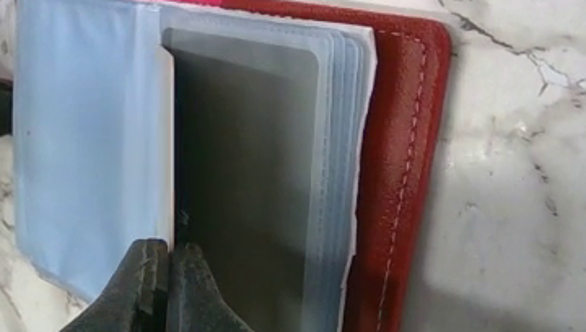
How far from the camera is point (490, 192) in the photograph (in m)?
0.14

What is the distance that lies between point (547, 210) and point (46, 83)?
15.1 centimetres

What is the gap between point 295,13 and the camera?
0.16 metres

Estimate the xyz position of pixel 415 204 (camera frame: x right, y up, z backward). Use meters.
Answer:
(0.024, -0.008, -0.145)

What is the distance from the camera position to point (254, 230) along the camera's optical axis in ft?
0.55

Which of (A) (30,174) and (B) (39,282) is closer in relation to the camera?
(A) (30,174)

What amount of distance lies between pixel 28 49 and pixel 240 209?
0.317ft

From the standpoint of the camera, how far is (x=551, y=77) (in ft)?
0.42

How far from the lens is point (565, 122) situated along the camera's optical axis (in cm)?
12.6

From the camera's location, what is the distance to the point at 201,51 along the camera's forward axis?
0.17 m

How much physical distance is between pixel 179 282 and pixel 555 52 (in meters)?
0.07

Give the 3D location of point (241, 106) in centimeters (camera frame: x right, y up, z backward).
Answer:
(-1.2, 1.4, -16.5)

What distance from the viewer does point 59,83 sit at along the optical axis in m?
0.21

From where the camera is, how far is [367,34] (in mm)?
140

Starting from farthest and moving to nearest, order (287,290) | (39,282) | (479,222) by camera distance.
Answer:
1. (39,282)
2. (287,290)
3. (479,222)

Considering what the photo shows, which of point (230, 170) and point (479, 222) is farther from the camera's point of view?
point (230, 170)

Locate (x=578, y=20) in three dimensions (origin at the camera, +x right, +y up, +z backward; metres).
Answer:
(0.046, 0.024, -0.123)

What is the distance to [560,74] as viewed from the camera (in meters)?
0.12

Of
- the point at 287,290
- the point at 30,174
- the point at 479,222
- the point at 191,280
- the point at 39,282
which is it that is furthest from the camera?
the point at 39,282

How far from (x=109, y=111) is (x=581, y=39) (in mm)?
122

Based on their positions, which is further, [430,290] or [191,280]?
[430,290]

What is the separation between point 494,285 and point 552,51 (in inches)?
1.74

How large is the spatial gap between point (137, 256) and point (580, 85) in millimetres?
82
